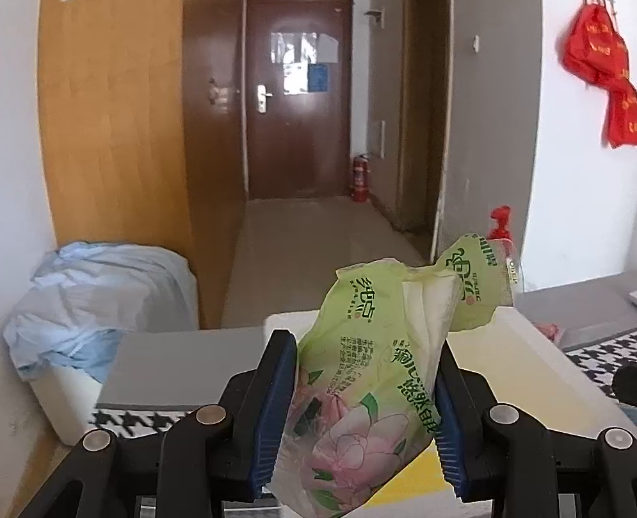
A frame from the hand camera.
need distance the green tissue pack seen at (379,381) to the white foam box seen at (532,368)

6.6 inches

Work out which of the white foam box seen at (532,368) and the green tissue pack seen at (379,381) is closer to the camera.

The green tissue pack

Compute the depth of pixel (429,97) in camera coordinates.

100.4 inches

